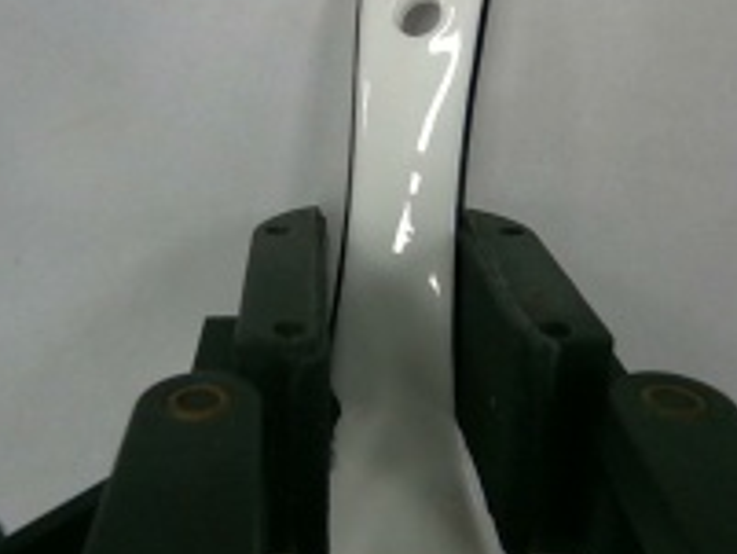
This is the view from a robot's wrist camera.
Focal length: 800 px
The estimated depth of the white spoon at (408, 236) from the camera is 9 cm.
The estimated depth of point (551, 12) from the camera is 11 cm.
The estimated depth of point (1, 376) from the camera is 11 cm.
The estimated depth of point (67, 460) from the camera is 11 cm.
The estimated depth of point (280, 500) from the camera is 7 cm.
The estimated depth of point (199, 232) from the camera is 11 cm.
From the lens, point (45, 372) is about 11 cm away.
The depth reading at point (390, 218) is 9 cm.
